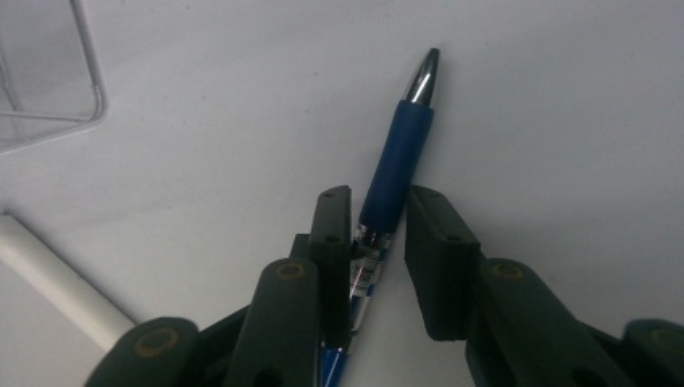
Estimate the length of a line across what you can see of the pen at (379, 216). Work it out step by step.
Real span ≈ 1.0 cm
Opposite edges: (361, 211), (398, 223)
Apparent span = √((398 − 361)² + (223 − 211)²) = 39 px
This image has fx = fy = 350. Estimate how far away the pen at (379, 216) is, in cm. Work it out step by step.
Depth = focal length × real span / apparent span = 350 × 1.0 / 39 = 9.0 cm
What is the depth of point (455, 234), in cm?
7.0
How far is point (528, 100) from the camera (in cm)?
9.7
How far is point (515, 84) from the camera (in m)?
0.097
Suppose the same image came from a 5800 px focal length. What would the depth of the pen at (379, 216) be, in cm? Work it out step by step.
Depth = focal length × real span / apparent span = 5800 × 1.0 / 39 = 148.7 cm
